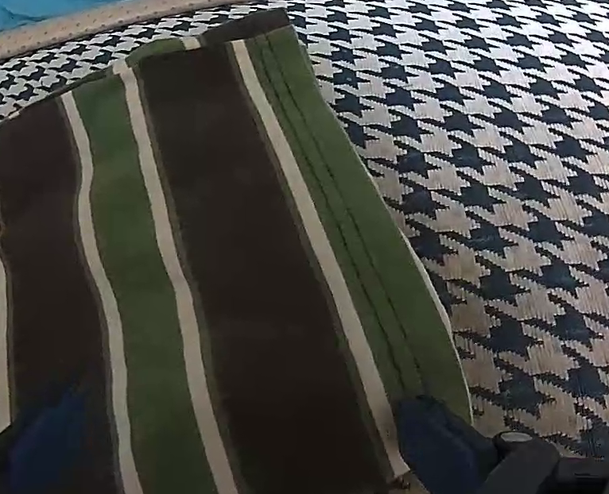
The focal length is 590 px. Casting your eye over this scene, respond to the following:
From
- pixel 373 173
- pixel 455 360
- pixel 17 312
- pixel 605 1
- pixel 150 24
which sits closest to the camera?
pixel 455 360

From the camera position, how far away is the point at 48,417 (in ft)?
0.348

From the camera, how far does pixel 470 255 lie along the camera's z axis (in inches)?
8.88

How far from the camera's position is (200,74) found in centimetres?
24.3

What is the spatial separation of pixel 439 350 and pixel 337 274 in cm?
4.2

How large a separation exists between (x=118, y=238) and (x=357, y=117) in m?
0.132

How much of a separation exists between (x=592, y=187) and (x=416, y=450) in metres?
0.172

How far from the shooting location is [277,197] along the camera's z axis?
209 mm

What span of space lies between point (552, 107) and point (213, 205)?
0.177 m

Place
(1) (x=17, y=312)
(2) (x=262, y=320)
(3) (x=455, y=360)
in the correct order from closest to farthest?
(3) (x=455, y=360)
(2) (x=262, y=320)
(1) (x=17, y=312)

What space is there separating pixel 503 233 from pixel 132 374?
151 mm

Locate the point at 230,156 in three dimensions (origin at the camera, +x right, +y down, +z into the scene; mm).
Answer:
(-28, -34, 223)

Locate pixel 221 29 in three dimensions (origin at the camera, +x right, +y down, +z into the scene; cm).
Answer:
(-3.5, -9.7, 25.0)

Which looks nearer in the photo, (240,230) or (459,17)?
(240,230)

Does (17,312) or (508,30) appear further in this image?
(508,30)

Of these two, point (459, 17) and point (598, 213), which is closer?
point (598, 213)

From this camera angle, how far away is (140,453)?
17.1cm

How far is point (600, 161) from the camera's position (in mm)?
246

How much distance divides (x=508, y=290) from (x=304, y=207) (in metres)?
0.083

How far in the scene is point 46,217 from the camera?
0.743ft

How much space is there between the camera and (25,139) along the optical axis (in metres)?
0.241

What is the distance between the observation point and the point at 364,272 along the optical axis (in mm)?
185

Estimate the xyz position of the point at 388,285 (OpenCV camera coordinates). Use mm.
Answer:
(26, 12, 180)
